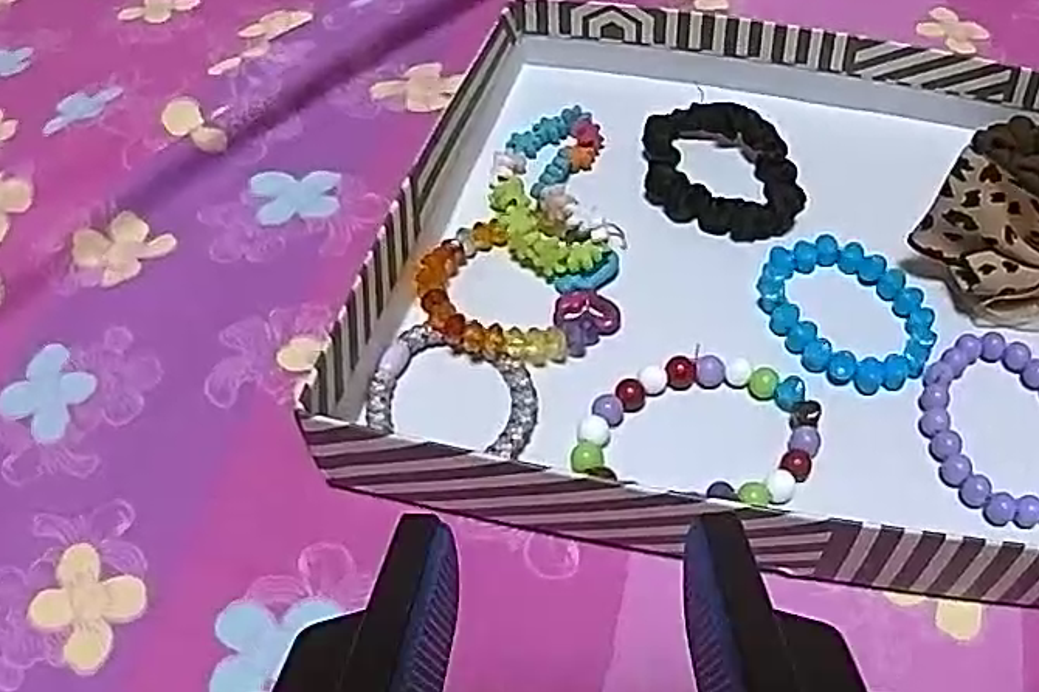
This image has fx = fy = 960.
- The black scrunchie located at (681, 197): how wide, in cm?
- 6.0 centimeters or so.
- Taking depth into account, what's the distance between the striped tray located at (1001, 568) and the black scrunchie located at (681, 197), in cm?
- It's about 17.8 centimeters.
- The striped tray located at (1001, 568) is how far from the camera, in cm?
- That's 23.0 centimeters.
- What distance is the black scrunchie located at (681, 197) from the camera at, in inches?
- Depth: 13.8 inches.
